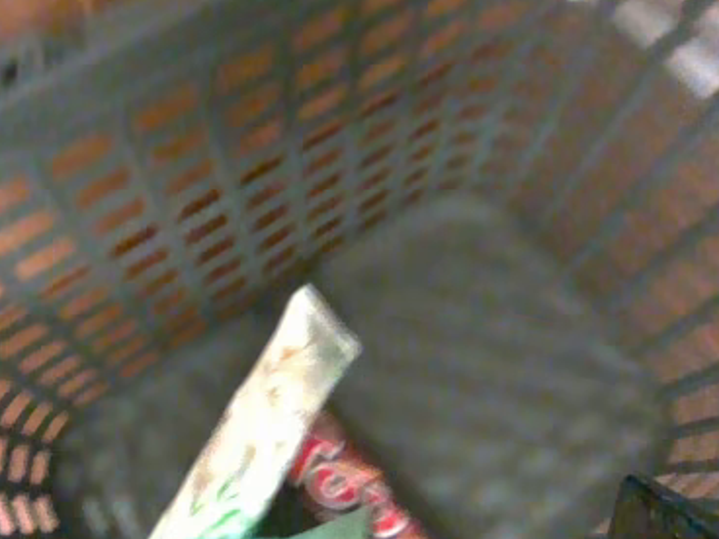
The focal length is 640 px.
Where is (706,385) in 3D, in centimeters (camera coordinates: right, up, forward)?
(19.8, -6.7, 37.8)

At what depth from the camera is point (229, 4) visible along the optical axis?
8.86 inches

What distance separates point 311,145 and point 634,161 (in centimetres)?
17.4

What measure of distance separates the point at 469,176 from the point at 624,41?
144 millimetres

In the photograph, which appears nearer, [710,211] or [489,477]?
[710,211]

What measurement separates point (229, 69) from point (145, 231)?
89mm

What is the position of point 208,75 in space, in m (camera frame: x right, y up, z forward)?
(-0.059, 0.075, 0.242)

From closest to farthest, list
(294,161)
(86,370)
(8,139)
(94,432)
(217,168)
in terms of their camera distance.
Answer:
(8,139) < (217,168) < (294,161) < (86,370) < (94,432)

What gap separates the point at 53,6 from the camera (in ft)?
0.903

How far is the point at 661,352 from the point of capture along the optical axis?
405mm

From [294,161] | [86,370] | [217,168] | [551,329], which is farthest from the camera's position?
[551,329]

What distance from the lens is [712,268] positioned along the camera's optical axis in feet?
1.134

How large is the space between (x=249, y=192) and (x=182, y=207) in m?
0.038

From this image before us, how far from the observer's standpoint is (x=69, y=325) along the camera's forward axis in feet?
1.013

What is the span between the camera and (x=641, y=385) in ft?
1.389

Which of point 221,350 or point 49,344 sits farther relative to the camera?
point 221,350

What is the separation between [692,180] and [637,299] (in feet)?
0.323

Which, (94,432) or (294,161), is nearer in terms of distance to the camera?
(294,161)

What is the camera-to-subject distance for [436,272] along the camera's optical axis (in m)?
0.450

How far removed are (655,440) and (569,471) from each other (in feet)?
0.193

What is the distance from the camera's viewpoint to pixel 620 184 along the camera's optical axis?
37.0 cm

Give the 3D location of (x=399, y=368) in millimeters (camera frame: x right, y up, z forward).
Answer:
(26, -66, 424)

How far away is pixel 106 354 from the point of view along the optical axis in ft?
1.159
